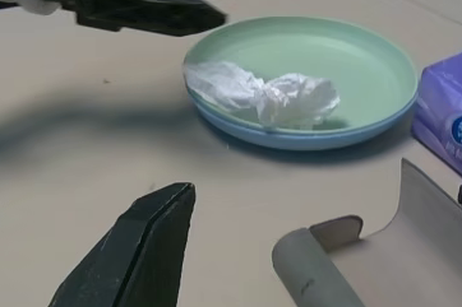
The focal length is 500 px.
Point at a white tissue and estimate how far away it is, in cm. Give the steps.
Pixel: (292, 101)
Endpoints: (186, 84), (335, 108)
Size in pixels = sqrt((335 - 186)**2 + (108 - 84)**2) = 151 px
Real size ~ 10.8 cm
Depth = focal length * real size / size in pixels = 500 * 10.8 / 151 = 35.8 cm
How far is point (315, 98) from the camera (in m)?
0.344
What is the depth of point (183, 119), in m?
0.393
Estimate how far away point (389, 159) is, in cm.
35.4
